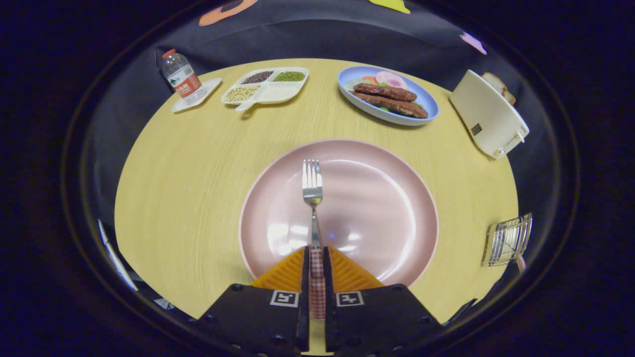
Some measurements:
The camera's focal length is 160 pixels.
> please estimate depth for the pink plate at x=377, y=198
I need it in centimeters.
17 centimeters
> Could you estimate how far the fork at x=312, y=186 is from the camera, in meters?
0.17 meters
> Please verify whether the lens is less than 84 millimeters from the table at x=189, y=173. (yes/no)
No
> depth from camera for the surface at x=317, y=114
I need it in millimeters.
225 millimeters
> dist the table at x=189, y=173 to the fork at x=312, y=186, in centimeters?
19 centimeters
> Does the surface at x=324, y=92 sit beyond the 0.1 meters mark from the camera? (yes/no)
Yes
